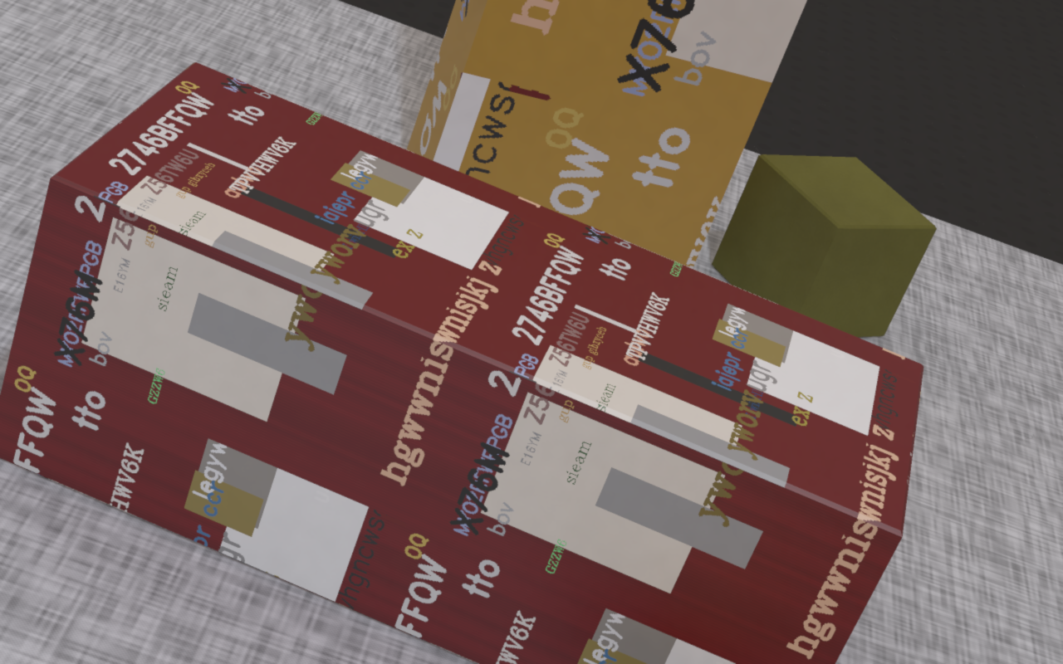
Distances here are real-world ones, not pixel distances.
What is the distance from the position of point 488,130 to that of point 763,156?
0.092 meters

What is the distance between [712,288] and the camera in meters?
0.455

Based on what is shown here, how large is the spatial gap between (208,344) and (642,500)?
96 millimetres

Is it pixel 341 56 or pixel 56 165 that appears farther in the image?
pixel 341 56

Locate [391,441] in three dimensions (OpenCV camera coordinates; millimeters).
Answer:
(-29, 23, 409)

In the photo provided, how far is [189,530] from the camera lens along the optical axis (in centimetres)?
43.1

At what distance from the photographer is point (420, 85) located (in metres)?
0.680

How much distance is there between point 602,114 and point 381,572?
0.202 m

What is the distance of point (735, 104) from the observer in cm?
58.4

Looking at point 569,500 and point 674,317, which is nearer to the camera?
point 569,500

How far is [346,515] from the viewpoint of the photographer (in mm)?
420

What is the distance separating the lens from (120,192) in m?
0.404

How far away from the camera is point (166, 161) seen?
0.421 meters

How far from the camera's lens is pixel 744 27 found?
571mm

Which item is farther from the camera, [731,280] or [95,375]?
[731,280]

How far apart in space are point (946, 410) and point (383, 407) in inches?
9.95

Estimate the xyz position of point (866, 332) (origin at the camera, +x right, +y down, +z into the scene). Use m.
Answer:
(0.107, 0.000, 0.625)

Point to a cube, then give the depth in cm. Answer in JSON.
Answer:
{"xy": [825, 241], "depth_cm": 59.1}
